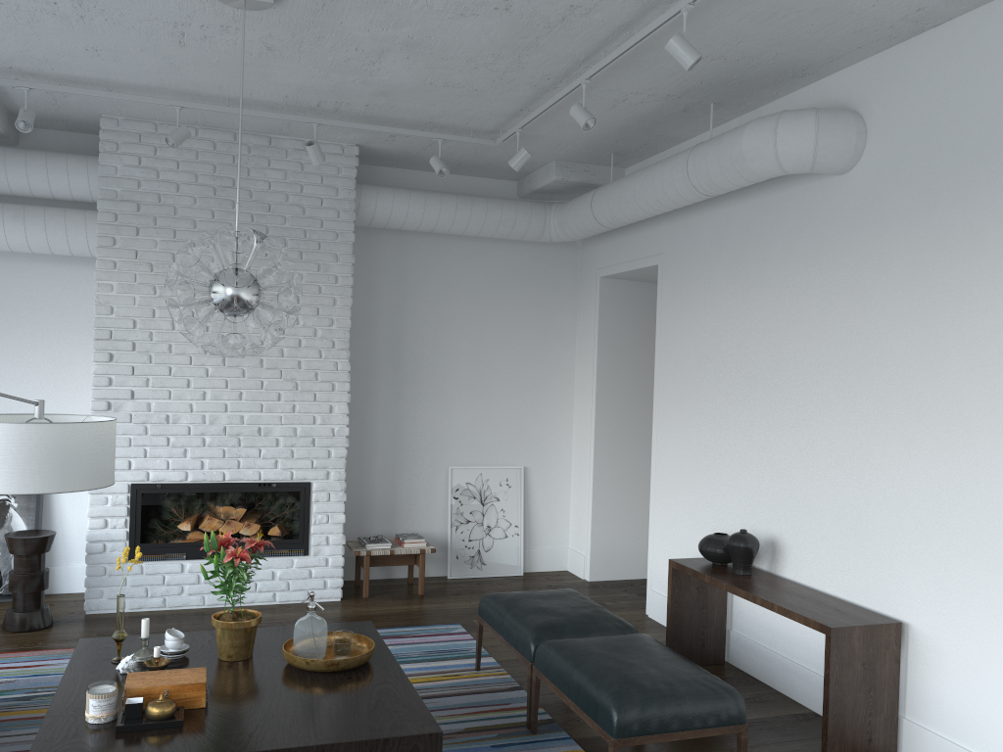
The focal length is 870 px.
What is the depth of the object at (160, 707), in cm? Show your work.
Edge pixels: (148, 719), (174, 700)
Actual span ≈ 11.2 cm
Apparent span = √((174 − 148)² + (719 − 700)²) = 32 px
Distance from the camera = focal length × actual span ÷ apparent span = 870 × 11.2 ÷ 32 = 304.5 cm
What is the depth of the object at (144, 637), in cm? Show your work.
Edge pixels: (149, 618), (139, 662)
Actual span ≈ 19.0 cm
Apparent span = √((149 − 139)² + (662 − 618)²) = 45 px
Distance from the camera = focal length × actual span ÷ apparent span = 870 × 19.0 ÷ 45 = 367.3 cm
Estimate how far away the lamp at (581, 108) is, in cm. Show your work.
Edge pixels: (581, 83), (592, 128)
Actual span ≈ 23.7 cm
Apparent span = √((592 − 581)² + (128 − 83)²) = 46 px
Distance from the camera = focal length × actual span ÷ apparent span = 870 × 23.7 ÷ 46 = 448.2 cm
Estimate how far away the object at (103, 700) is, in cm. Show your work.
Edge pixels: (101, 681), (101, 724)
Actual span ≈ 14.9 cm
Apparent span = 724 − 681 = 43 px
Distance from the camera = focal length × actual span ÷ apparent span = 870 × 14.9 ÷ 43 = 301.5 cm
